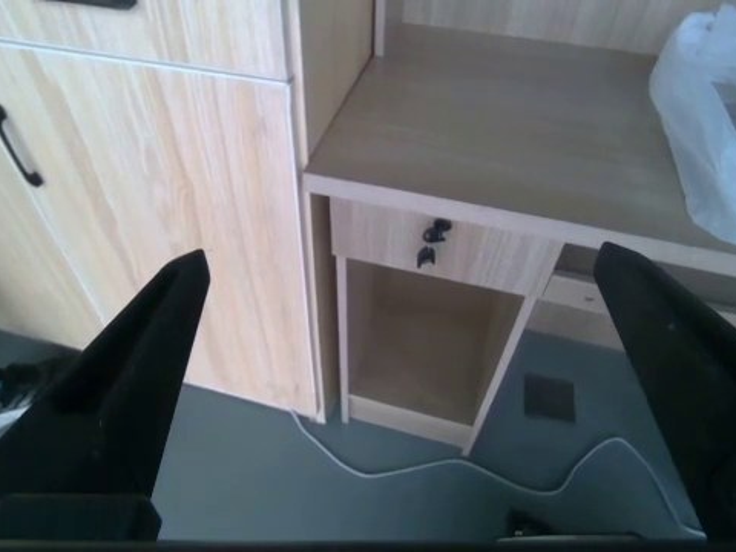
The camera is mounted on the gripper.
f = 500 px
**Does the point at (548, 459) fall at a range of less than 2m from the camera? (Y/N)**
Y

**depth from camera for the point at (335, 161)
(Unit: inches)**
Looks like 21.7in.

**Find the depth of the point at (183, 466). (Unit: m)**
The point at (183, 466) sits about 0.903m away.

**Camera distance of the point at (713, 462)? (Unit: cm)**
The point at (713, 462) sits about 8.8cm away.

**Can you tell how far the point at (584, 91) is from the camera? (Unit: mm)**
About 669mm from the camera.

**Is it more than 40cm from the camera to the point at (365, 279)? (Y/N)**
Y

